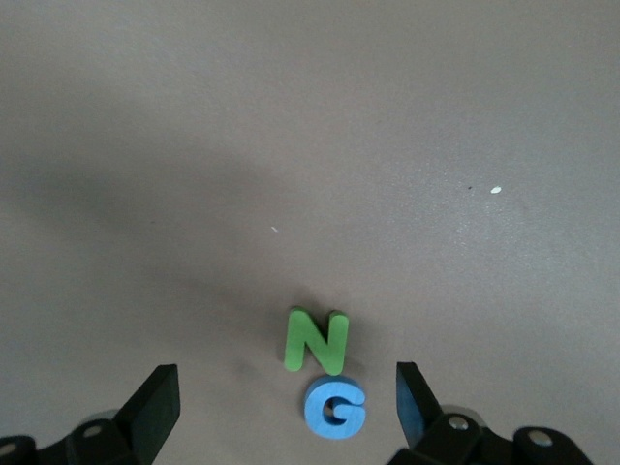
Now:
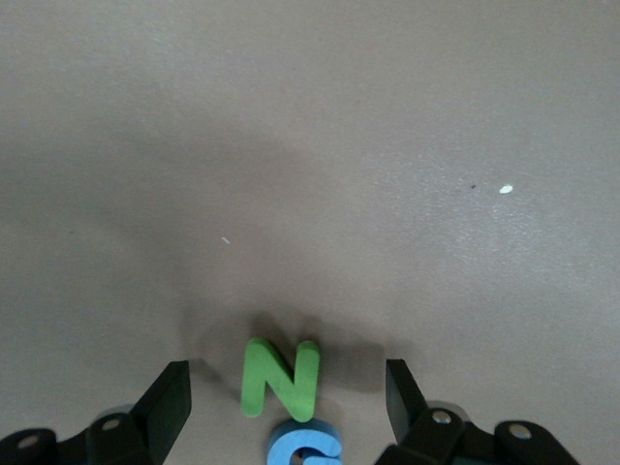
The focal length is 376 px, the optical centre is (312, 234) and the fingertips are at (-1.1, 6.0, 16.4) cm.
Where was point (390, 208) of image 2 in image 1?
[405, 204]
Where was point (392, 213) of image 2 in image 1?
[406, 208]
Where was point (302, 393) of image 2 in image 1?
[334, 352]
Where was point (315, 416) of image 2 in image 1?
[344, 370]
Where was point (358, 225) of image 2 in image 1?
[379, 217]
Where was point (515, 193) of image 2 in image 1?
[503, 193]
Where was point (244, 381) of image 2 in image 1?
[288, 340]
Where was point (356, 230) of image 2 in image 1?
[377, 221]
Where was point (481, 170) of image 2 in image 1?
[476, 174]
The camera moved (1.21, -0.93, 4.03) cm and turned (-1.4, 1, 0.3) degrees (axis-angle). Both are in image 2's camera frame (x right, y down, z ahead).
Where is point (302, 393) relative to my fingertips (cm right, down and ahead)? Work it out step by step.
Same point in image 1: (334, 352)
Lens distortion: small
Without the rotation = (334, 352) rotated by (1.4, -1, -0.3) degrees = (328, 342)
Shift in y = 342 − 393 = -51 px
Pixels from centre = 342 − 234 = 108 px
Depth = (focal length × move down − pixels from centre × move ahead) ÷ shift = (376 × (-0.93) − 108 × 4.03) ÷ (-51) = (-349.68 − 435.24) ÷ (-51) = -784.92 ÷ (-51) = 15.4 cm
Right of the camera = (x − centre x) × depth ÷ focal length = (302 − 312) × 15.4 ÷ 376 = -0.4 cm
Down from the camera = (y − centre y) × depth ÷ focal length = (393 − 234) × 15.4 ÷ 376 = 6.5 cm
Offset = (right, down, depth) − fingertips = (-0.4, 6.5, 15.4) − (-1.1, 6.0, 16.4) = (0.7, 0.5, -1.0) cm
Between the fingers? yes
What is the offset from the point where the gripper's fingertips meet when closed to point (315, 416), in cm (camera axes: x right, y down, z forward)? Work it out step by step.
Same point in image 1: (344, 370)
Lens distortion: small
Without the rotation = (344, 370) rotated by (1.4, -1, -0.3) degrees = (338, 359)
Shift in y = 359 − 416 = -57 px
Pixels from centre = 359 − 234 = 125 px
Depth = (focal length × move down − pixels from centre × move ahead) ÷ shift = (376 × (-0.93) − 125 × 4.03) ÷ (-57) = (-349.68 − 503.75) ÷ (-57) = -853.43 ÷ (-57) = 15.0 cm
Right of the camera = (x − centre x) × depth ÷ focal length = (315 − 312) × 15.0 ÷ 376 = 0.1 cm
Down from the camera = (y − centre y) × depth ÷ focal length = (416 − 234) × 15.0 ÷ 376 = 7.3 cm
Offset = (right, down, depth) − fingertips = (0.1, 7.3, 15.0) − (-1.1, 6.0, 16.4) = (1.2, 1.3, -1.4) cm
Between the fingers? maybe
